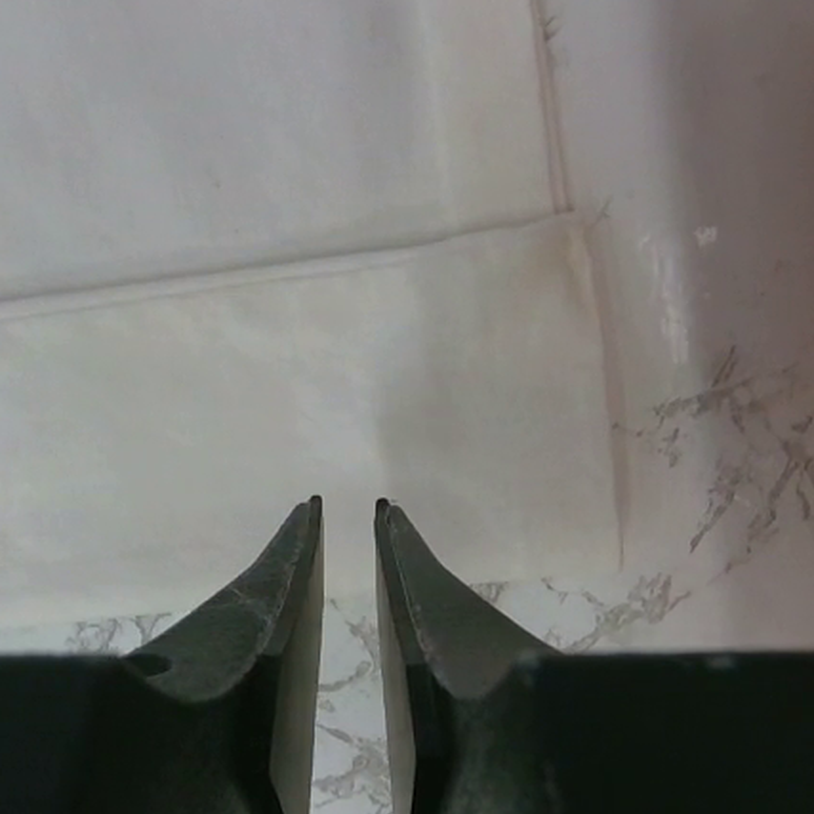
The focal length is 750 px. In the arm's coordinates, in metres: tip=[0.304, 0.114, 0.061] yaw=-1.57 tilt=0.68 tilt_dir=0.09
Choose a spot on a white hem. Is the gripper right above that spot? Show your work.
White hem: at (229, 420)
Spot straight below the gripper: (362, 463)
Offset right in the image ≈ -0.035 m
Offset up in the image ≈ 0.011 m
Image right, in the arm's axes = (cos(yaw), sin(yaw)) = (cos(-1.57), sin(-1.57)) = (0.001, -1.000)
Image up, in the arm's axes = (-sin(yaw), cos(yaw)) = (1.000, 0.001)
Move = offset right · image right + offset up · image up = -0.035 · (0.001, -1.000) + 0.011 · (1.000, 0.001) = (0.011, 0.035) m
Goal = tip + move = (0.304, 0.114) + (0.011, 0.035) = (0.315, 0.149) m
Length of the move = √(0.011² + 0.035²) = 0.037 m
Lined up (within 0.02 m)? 0.037 ≥ 0.02, so no
